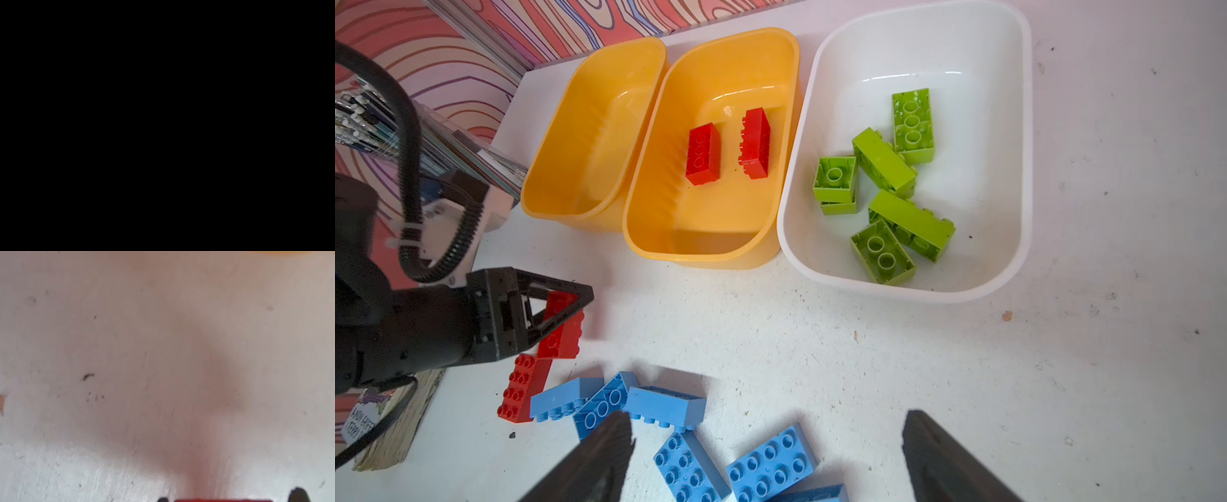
The actual distance between the spot at pixel (78, 333) and the spot at pixel (276, 457) is close to 0.097 m.
distance from the spot at pixel (110, 373) to the spot at pixel (295, 445) is roughly 0.084 m
Straight-line distance, the spot at pixel (72, 381) to the spot at pixel (334, 443): 0.114 m.
The camera's distance to the spot at pixel (72, 381) comes out to 0.129 m.
In this image, the depth of the spot at pixel (295, 445) is roughly 0.128 m.
The camera's distance to the spot at pixel (334, 443) comes out to 0.127 m.
The camera sees the spot at pixel (143, 282) at a depth of 0.121 m.
